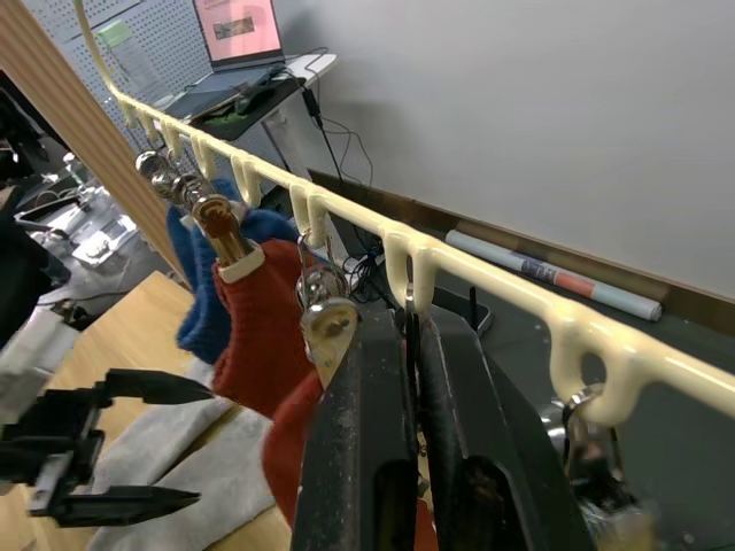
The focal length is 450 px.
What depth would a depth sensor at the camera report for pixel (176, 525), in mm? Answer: Pixel (176, 525) sits about 328 mm away.
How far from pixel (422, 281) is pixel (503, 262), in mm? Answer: Around 1226 mm.
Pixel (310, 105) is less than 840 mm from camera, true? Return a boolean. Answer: False
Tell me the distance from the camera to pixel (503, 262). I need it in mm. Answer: Looks like 1263 mm.
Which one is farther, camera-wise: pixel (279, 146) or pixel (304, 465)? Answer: It would be pixel (279, 146).
